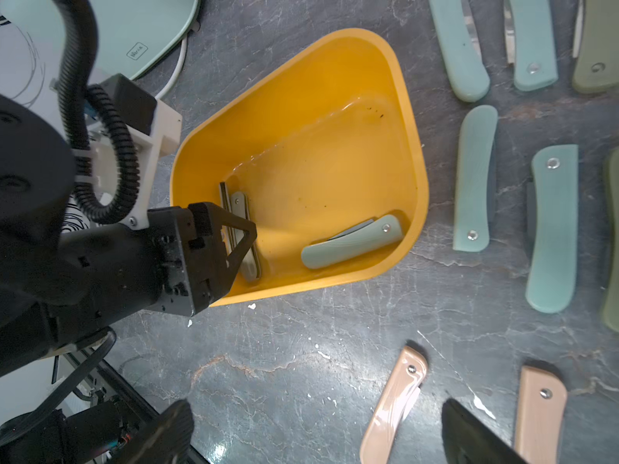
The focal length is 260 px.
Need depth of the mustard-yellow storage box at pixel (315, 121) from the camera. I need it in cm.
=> 28.4 cm
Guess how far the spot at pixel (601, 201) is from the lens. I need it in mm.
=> 159 mm
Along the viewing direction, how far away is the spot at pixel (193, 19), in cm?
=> 39.6 cm
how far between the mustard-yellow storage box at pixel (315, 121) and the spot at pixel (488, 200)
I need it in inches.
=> 7.1 in
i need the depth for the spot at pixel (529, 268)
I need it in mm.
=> 179 mm
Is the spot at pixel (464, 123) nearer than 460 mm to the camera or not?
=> yes
